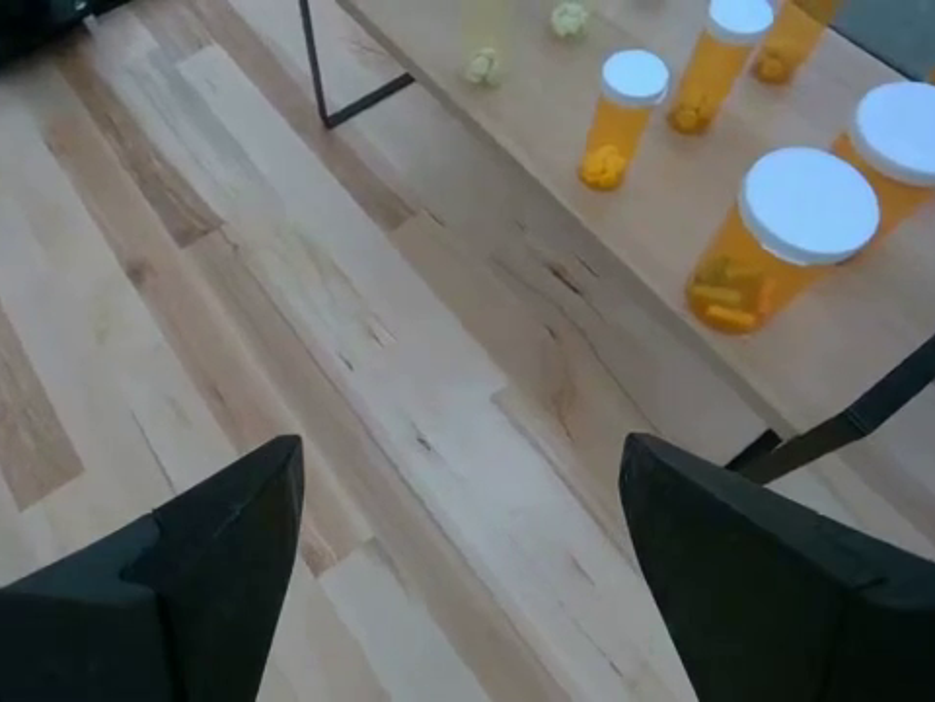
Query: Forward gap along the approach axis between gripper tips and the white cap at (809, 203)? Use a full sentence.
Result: Depth-wise, along the approach, the white cap at (809, 203) lies in front of the fingers by 12.5 centimeters.
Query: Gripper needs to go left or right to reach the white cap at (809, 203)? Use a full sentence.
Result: To center on the white cap at (809, 203), the arm must translate right.
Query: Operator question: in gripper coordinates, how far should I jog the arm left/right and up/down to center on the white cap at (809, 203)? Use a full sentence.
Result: It's 12.8 centimeters right and 2.8 centimeters up in the gripper's frame.
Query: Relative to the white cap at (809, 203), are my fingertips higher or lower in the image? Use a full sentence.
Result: The fingertips are lower in the image.
